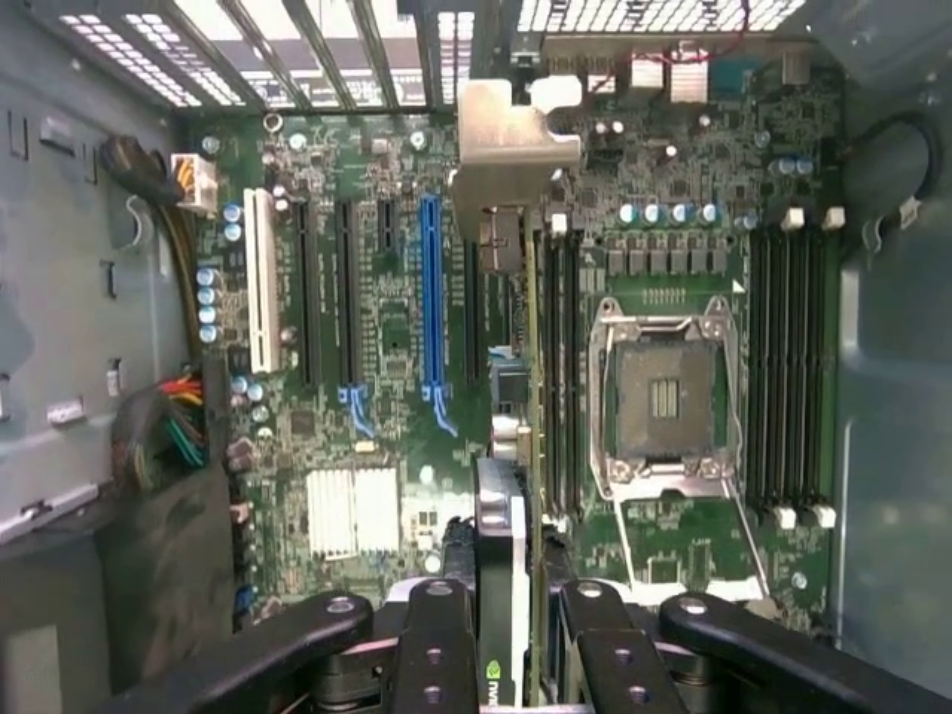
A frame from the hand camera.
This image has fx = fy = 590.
Of the two upright gridlines in a rule-of-thirds overlay, which one, right or left, is more distant from the CPU socket? -> Left.
Would turning the camera left reduce the error in centring the CPU socket? -> No.
